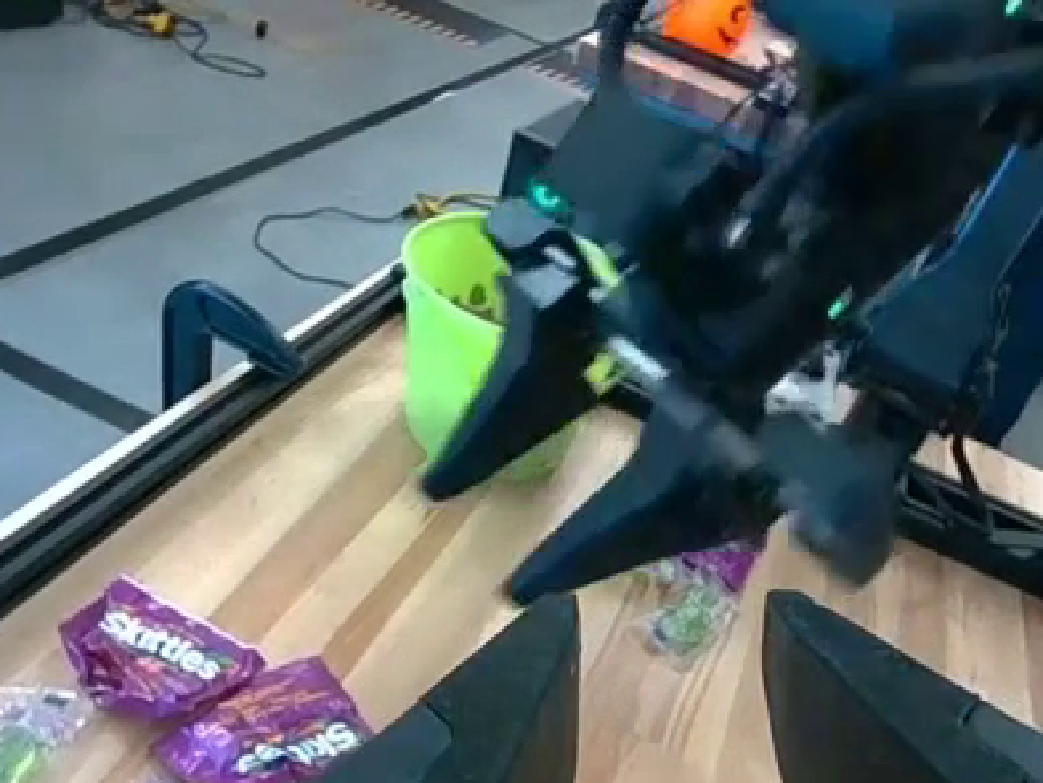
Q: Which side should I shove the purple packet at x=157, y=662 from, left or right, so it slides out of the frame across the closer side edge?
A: right
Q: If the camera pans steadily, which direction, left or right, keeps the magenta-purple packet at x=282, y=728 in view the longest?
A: left
